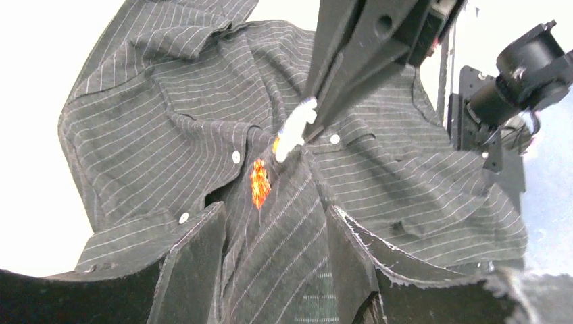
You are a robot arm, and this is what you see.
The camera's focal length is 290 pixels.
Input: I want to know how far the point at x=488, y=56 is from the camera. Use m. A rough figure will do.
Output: 0.55 m
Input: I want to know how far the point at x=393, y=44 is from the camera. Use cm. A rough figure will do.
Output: 16 cm
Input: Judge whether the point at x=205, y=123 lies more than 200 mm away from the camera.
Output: yep
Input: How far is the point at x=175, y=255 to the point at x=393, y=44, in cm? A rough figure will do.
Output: 15 cm
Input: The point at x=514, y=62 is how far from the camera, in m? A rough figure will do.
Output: 0.37 m
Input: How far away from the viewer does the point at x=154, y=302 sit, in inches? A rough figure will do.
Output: 3 in
